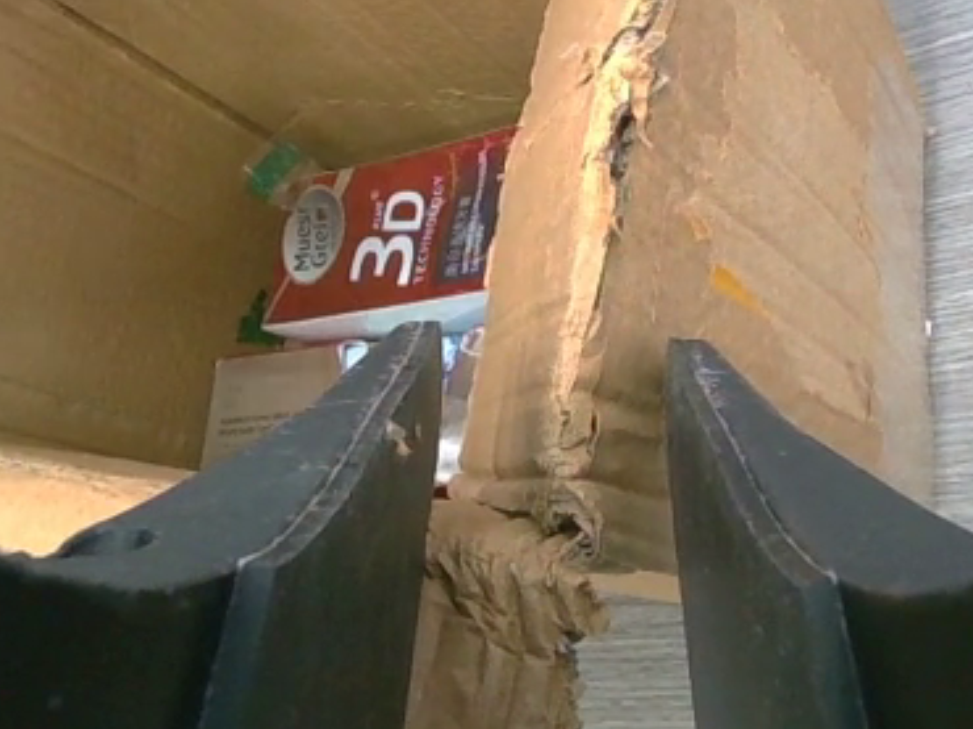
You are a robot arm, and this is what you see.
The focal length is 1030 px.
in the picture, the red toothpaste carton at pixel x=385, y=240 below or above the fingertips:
Above.
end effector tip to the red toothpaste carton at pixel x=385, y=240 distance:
0.192m.
